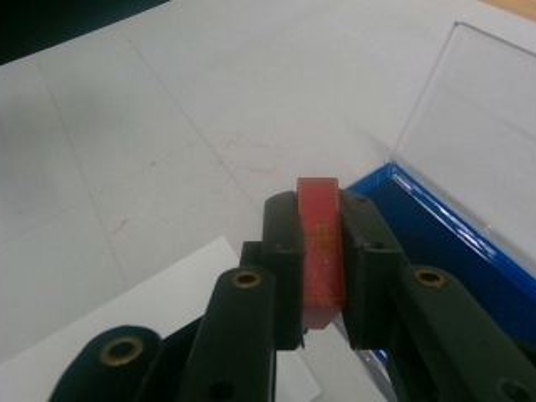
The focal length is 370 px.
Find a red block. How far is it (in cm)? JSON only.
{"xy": [319, 190], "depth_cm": 10.2}
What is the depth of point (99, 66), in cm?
36.4
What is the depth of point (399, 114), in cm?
27.1
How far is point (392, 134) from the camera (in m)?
0.26
